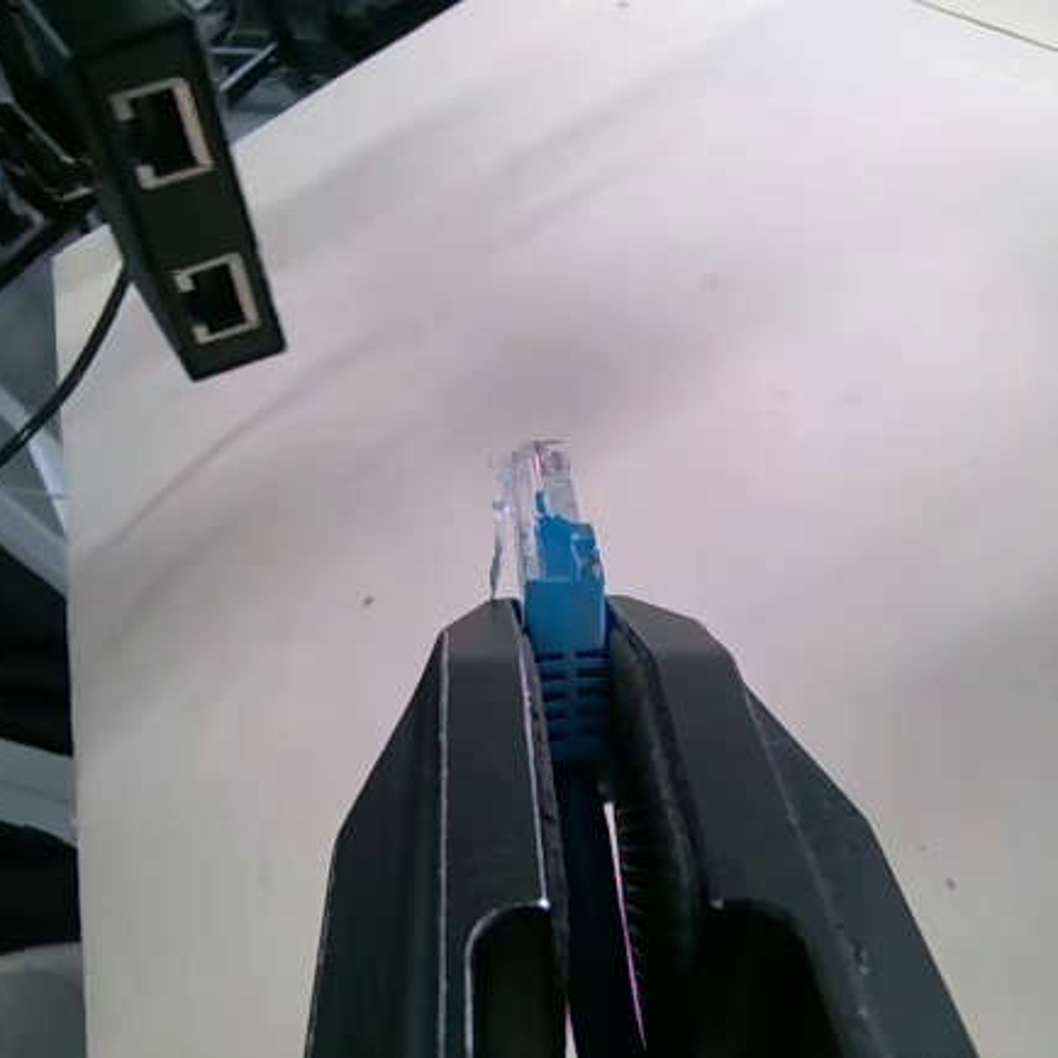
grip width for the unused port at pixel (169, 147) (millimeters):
11
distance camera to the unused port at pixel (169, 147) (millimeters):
142
